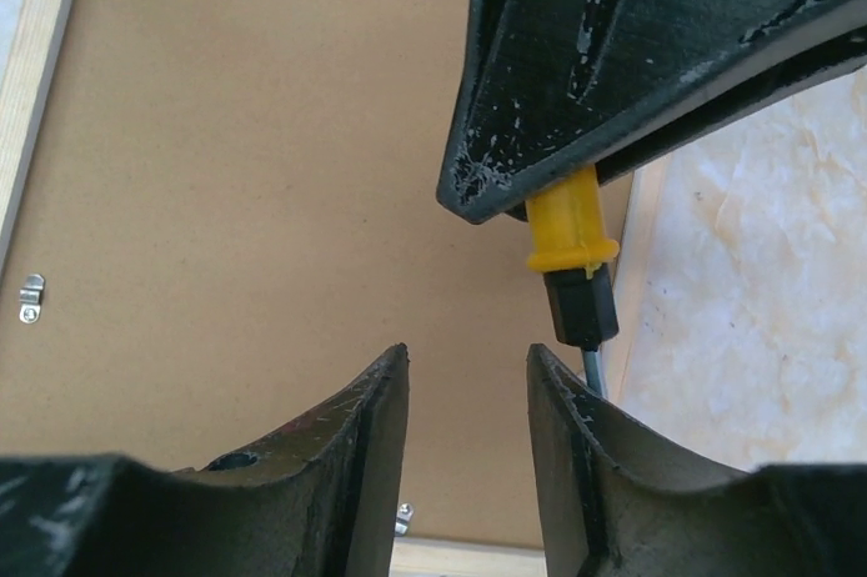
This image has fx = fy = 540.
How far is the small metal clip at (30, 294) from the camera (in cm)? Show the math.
Actual size ~ 2.4 cm
Edge pixels: (26, 323), (34, 274)
Size in pixels = sqrt((34 - 26)**2 + (323 - 274)**2) = 50 px
Depth = focal length * actual size / size in pixels = 540 * 2.4 / 50 = 25.9 cm
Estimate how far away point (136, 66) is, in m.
0.26
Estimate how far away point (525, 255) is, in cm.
30.9
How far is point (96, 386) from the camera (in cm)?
26.1
